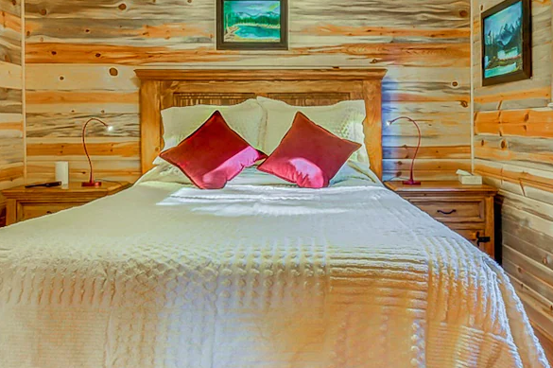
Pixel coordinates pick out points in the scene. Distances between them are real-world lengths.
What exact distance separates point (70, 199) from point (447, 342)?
8.36 ft

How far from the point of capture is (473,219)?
121 inches

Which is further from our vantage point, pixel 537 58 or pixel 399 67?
pixel 399 67

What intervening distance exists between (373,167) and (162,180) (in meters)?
1.57

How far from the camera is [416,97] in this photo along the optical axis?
356 centimetres

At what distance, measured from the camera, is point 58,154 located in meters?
3.51

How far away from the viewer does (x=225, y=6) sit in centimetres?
344

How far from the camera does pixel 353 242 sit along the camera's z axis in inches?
52.6

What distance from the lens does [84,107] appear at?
11.4 feet

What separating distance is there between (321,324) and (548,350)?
1.92 metres

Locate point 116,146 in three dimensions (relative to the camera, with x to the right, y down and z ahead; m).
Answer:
(-1.22, -0.29, 3.51)

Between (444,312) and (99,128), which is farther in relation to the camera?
(99,128)

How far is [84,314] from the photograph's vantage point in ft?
4.01

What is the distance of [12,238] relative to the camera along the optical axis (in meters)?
1.37

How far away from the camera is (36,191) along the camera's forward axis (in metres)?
3.01

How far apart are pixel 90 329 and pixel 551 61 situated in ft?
8.57

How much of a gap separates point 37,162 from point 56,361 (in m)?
2.68

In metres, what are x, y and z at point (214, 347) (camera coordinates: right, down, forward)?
(-0.16, 0.42, 1.22)

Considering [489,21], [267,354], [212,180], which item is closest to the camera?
[267,354]

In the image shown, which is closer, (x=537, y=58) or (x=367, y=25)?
(x=537, y=58)

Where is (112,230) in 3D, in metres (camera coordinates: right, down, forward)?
(-0.52, 0.15, 1.49)

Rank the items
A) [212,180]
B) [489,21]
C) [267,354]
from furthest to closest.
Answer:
[489,21] > [212,180] > [267,354]

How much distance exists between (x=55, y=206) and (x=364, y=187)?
200 centimetres
